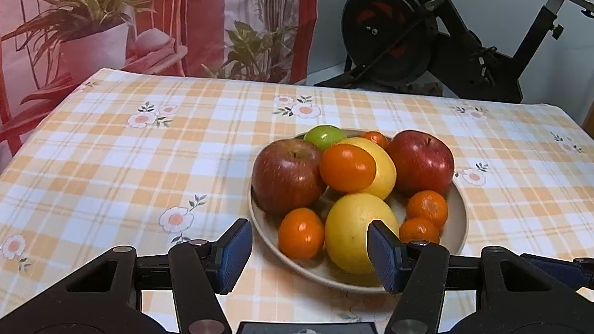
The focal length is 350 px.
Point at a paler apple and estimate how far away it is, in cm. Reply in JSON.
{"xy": [285, 179], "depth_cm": 26.1}
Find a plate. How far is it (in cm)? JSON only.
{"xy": [454, 225], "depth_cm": 28.5}
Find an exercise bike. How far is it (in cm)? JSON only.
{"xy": [392, 38], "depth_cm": 134.2}
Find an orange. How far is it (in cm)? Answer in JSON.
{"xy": [300, 229], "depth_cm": 24.5}
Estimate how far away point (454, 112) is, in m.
0.49
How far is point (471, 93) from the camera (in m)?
1.24
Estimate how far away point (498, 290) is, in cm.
6.7
